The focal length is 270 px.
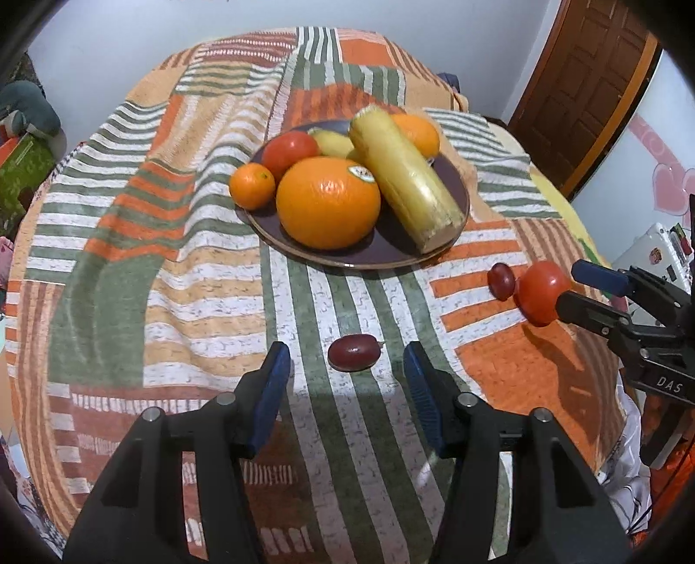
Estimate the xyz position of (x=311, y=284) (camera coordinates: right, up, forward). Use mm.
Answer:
(-23, -3, 163)

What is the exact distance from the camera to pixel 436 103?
0.410 meters

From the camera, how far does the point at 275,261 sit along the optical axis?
170mm

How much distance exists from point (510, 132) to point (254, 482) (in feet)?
7.981

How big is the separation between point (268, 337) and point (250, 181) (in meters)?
0.102

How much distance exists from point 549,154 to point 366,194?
207.4cm

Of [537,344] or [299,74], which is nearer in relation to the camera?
[537,344]

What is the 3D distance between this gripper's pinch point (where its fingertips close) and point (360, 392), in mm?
25

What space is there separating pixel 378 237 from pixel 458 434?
14.6cm

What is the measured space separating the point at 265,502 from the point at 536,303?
0.676 feet

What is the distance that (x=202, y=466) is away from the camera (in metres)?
0.047

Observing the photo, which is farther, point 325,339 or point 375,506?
point 325,339

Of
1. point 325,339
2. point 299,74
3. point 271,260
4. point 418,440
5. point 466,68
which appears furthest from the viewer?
point 466,68

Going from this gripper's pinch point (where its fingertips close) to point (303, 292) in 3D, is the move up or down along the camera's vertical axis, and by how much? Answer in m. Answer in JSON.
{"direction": "up", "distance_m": 0.027}

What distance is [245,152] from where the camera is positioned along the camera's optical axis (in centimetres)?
21.9

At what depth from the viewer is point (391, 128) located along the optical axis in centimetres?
15.8

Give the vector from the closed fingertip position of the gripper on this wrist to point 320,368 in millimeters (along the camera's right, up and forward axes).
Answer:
(-15, -13, 8)

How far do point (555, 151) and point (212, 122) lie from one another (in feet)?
6.795

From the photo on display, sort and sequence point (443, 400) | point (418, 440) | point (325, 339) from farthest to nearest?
point (325, 339) > point (418, 440) > point (443, 400)

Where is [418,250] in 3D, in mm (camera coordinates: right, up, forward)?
(47, 20, 176)

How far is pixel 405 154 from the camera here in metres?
0.154

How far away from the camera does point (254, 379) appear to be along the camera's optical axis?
0.295ft

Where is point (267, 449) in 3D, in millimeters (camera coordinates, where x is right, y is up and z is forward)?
(-39, -82, 106)

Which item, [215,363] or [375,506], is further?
[215,363]

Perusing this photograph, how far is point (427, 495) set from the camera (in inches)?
3.65

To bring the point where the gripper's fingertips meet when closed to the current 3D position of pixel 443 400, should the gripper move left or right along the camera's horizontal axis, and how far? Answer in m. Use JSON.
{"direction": "right", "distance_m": 0.032}

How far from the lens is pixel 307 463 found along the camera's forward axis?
0.107 meters
